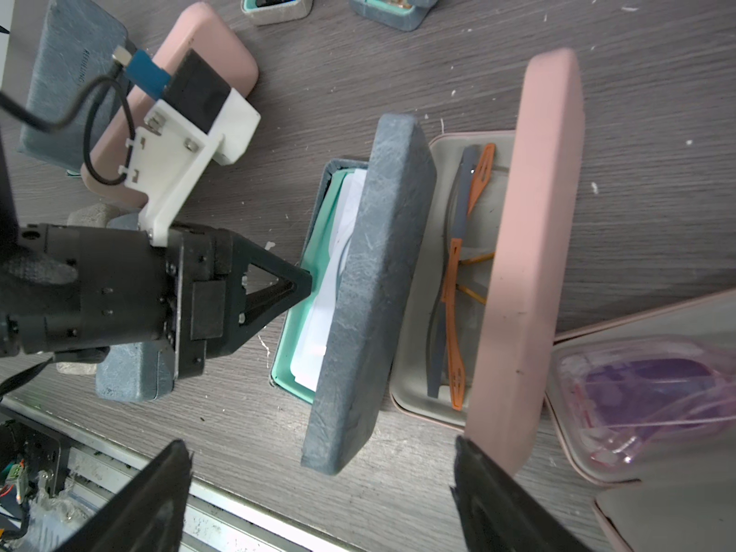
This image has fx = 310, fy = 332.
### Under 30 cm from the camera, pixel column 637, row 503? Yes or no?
Yes.

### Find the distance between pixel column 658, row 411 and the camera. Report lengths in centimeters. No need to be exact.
17 cm.

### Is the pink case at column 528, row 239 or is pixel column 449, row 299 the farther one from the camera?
Pixel column 449, row 299.

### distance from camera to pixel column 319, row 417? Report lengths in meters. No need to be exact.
0.14 m.

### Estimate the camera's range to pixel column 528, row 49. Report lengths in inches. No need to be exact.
8 in.

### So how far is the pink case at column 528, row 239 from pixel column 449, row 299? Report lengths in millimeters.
69 mm.

